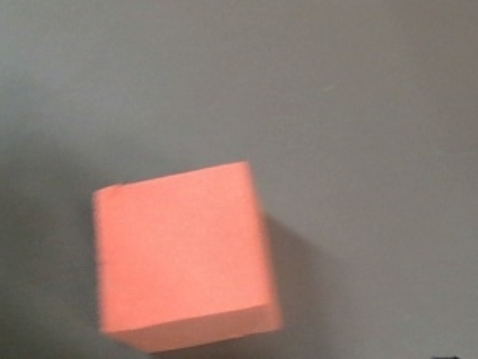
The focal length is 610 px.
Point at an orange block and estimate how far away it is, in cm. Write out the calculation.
Pixel: (181, 239)
Opposite edges: (99, 275), (267, 244)
Apparent size = sqrt((267 - 99)**2 + (275 - 244)**2) = 171 px
Physical size ~ 6.6 cm
Distance from the camera = focal length * physical size / apparent size = 610 * 6.6 / 171 = 23.5 cm
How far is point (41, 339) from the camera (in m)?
0.284
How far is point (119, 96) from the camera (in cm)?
33.9
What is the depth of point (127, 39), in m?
0.355
